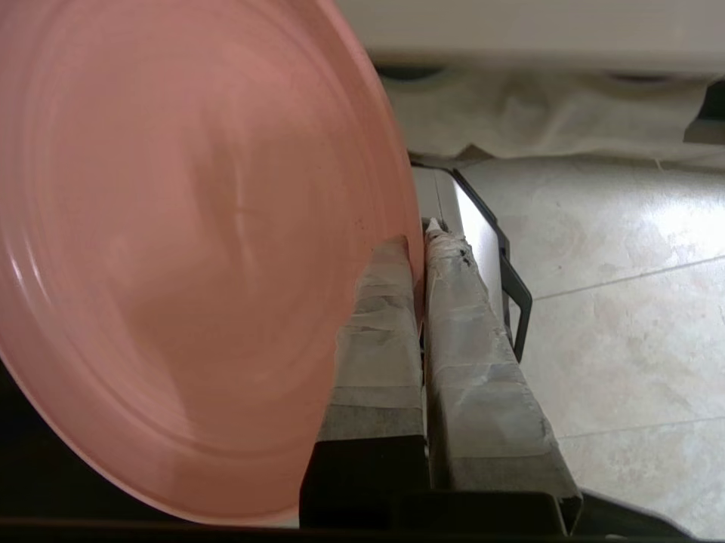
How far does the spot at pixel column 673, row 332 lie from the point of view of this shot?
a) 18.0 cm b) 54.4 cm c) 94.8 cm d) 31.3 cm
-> c)
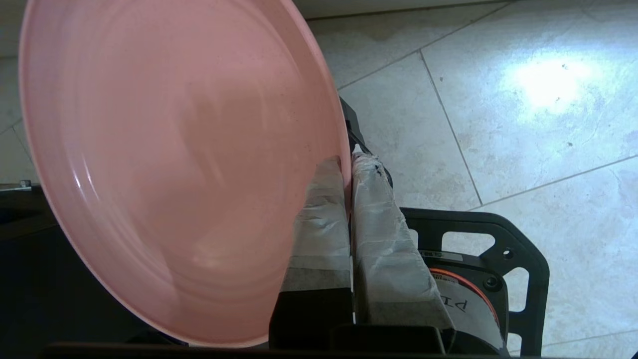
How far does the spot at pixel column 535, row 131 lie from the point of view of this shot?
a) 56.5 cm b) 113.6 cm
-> a)
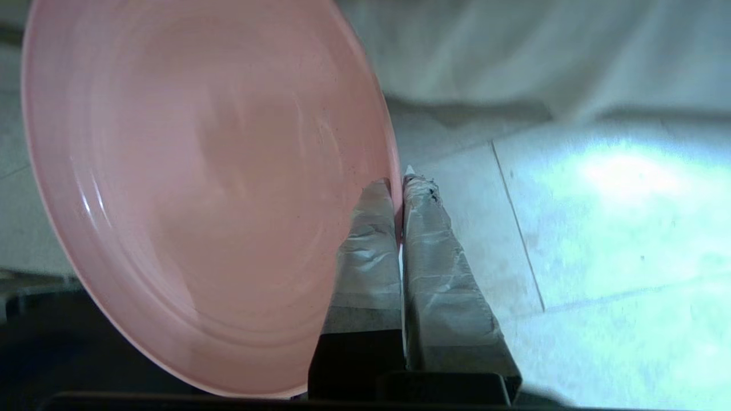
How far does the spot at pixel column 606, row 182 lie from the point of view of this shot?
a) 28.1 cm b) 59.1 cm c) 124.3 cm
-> b)
